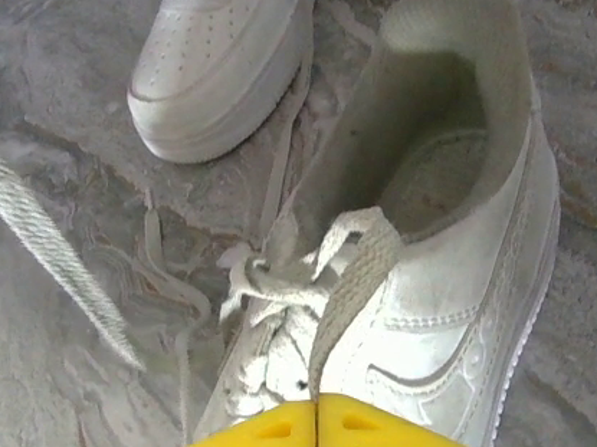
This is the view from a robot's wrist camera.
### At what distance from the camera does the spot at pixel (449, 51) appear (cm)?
Looks like 18.5 cm.

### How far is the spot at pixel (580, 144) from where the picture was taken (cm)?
25.7 cm, roughly.

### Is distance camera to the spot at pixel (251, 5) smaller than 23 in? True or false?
true

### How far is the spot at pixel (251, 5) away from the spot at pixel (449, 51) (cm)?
That's roughly 16.2 cm.

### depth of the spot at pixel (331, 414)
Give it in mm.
84 mm or so.

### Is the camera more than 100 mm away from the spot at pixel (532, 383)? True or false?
true

